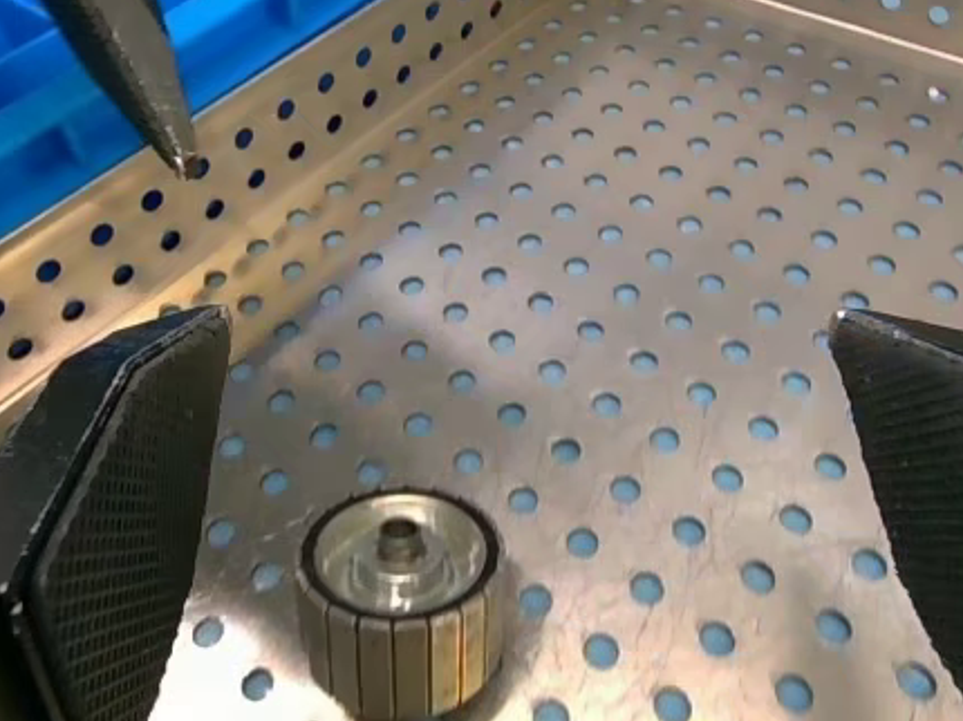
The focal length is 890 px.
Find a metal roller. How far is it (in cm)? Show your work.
Position in the image: (401, 583)
Edge pixels: (399, 491), (399, 719)
Size in the image = 719 - 491 = 228 px
Actual size ~ 3.8 cm
Distance = focal length * actual size / size in the image = 890 * 3.8 / 228 = 14.8 cm
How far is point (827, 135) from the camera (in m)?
0.252
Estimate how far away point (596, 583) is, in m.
0.172
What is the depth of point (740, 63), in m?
0.279
